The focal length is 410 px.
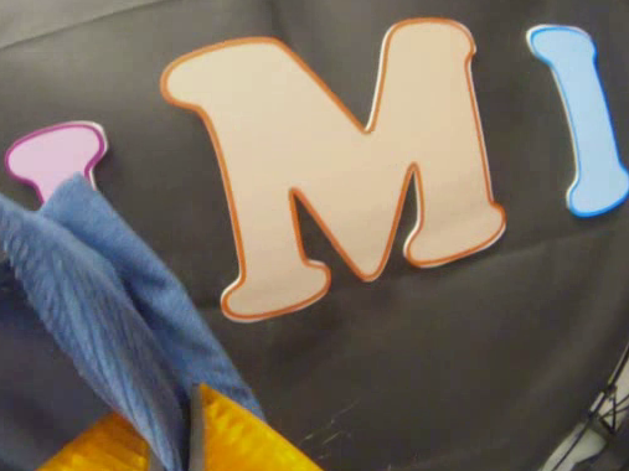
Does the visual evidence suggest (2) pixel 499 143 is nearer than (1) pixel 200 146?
No

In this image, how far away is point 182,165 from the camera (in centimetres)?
35.8

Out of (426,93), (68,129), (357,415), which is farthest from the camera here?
(357,415)

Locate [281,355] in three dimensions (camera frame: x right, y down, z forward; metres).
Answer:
(-0.030, 0.144, 0.408)

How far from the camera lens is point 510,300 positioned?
46.6 centimetres

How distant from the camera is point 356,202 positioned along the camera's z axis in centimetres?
39.5

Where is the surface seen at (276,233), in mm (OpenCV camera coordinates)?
(-37, -2, 381)

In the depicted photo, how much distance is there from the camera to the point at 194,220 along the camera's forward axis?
367 millimetres

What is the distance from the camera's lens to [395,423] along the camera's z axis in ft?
1.487

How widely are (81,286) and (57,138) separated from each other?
0.319 m

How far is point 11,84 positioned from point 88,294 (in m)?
0.386

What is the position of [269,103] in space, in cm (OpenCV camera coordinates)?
(-3.6, -14.0, 35.5)

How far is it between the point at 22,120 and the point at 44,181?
84mm

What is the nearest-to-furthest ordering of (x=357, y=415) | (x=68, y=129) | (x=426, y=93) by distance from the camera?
(x=68, y=129) → (x=426, y=93) → (x=357, y=415)

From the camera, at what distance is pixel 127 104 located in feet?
1.109

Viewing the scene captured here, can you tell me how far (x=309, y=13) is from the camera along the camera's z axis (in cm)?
36.1

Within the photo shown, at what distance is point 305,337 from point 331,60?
1.066ft

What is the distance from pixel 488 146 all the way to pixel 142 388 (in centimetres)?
44.2

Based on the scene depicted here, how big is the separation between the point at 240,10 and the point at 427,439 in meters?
0.632

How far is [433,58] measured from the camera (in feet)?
1.276

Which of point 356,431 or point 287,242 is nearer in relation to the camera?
point 287,242

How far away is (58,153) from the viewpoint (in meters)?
0.328
